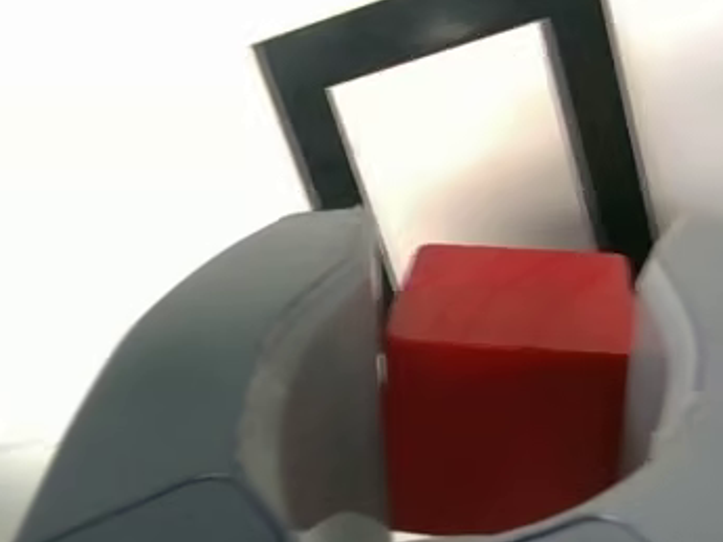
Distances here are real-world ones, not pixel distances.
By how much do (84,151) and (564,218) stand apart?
0.15 meters

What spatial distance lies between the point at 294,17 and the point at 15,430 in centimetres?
18.9

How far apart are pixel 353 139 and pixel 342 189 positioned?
16mm

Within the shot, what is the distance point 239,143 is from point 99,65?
4.8cm

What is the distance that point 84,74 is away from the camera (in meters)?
0.25

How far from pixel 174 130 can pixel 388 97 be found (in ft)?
0.22

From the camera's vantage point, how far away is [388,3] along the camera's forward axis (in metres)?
0.23

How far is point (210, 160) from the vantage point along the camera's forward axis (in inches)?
9.94

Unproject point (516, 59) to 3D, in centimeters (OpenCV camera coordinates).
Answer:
(4.3, -5.8, 22.6)

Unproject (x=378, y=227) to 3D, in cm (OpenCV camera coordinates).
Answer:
(0.5, -1.3, 25.2)

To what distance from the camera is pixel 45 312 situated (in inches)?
11.22

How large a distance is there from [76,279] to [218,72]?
0.09 m

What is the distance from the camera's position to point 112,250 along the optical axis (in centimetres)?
27.1

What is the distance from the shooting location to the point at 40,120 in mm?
258

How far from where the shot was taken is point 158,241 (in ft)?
0.88

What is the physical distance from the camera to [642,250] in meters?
0.24

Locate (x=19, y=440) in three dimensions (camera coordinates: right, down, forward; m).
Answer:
(-0.130, 0.065, 0.310)

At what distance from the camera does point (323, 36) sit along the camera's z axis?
23.3cm
